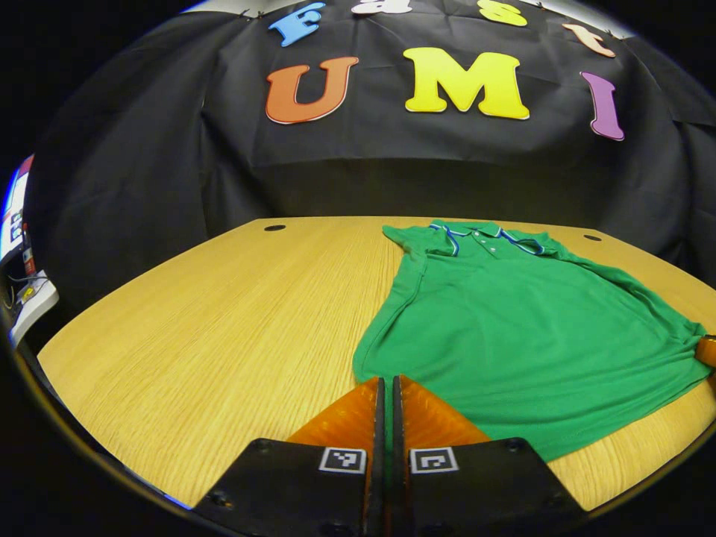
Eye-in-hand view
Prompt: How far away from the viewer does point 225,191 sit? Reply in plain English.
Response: Measured from the camera, point 225,191 is 0.639 meters away.

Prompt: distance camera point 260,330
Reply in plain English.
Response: The depth of point 260,330 is 0.197 meters.

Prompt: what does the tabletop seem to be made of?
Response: it looks like light wood or a wood-look laminate.

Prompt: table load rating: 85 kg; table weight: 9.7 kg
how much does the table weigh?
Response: the table weighs 9.7 kg.

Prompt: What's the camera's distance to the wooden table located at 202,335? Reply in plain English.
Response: From the lens, the wooden table located at 202,335 is about 0.184 meters away.

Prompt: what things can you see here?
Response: a shirt, a table, colorful letters, a black curtain, gripper fingers

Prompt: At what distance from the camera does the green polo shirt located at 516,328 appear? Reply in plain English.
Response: The distance between the lens and the green polo shirt located at 516,328 is 0.169 meters.

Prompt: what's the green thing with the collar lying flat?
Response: a polo shirt

